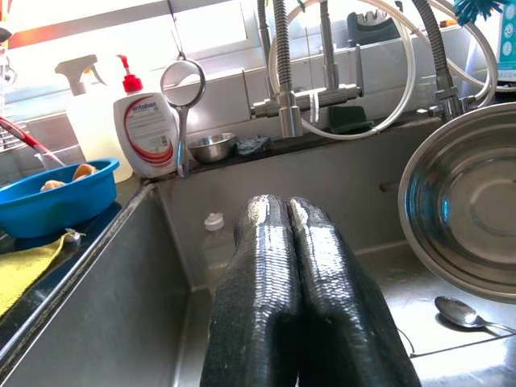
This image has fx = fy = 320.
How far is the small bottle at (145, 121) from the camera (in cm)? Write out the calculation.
Physical size ≈ 16.0 cm
Endpoints: (136, 76), (156, 176)
Apparent size = sqrt((156 - 136)^2 + (176 - 76)^2) = 102 px
Distance = focal length * physical size / apparent size = 320 * 16.0 / 102 = 50.2 cm
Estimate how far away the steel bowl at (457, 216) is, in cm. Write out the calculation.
Physical size ≈ 14.7 cm
Endpoints: (457, 118), (457, 285)
Apparent size = 285 - 118 = 167 px
Distance = focal length * physical size / apparent size = 320 * 14.7 / 167 = 28.2 cm
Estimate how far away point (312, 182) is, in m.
0.56
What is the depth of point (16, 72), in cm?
52.2
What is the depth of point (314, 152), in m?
0.54
